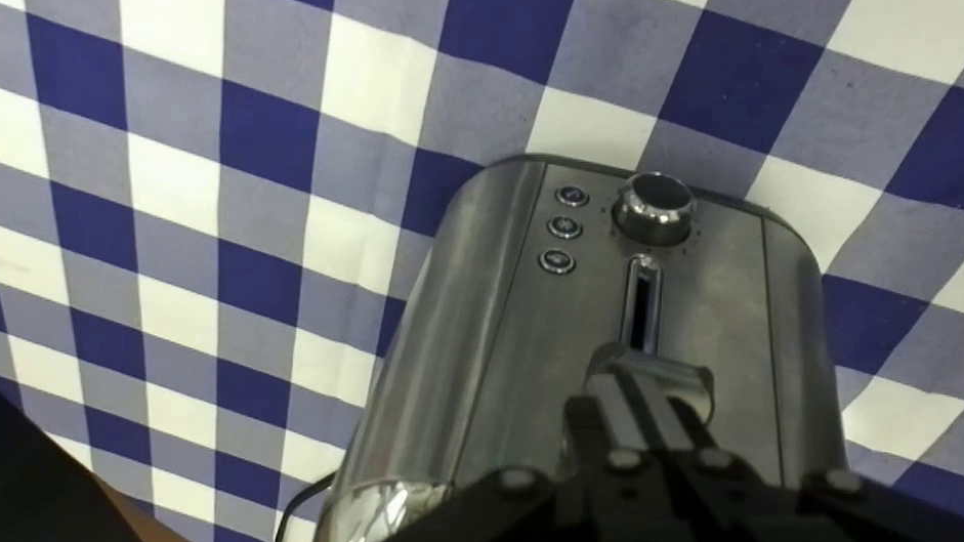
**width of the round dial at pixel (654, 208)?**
1 inch

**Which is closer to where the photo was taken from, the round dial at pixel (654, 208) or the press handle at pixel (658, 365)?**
The press handle

